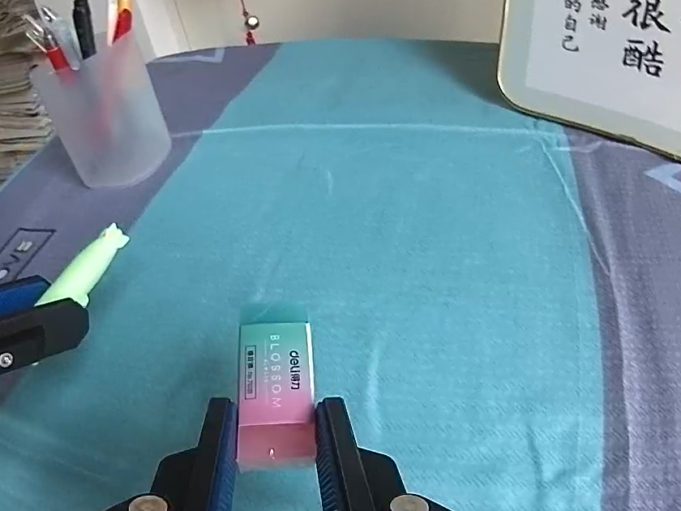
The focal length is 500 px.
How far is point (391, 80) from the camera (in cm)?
35.8
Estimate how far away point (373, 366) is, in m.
0.19
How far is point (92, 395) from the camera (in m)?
0.21
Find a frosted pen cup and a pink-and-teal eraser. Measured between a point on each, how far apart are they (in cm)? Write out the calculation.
Frosted pen cup: pixel (105, 111), depth ≈ 29.2 cm
Pink-and-teal eraser: pixel (276, 371), depth ≈ 12.8 cm
Difference across the image ≈ 17.0 cm
Depth difference = 29.2 - 12.8 = 16.4 cm
Distance = √(difference across the image² + depth difference²) = √(17.0² + 16.4²) = 23.6 cm
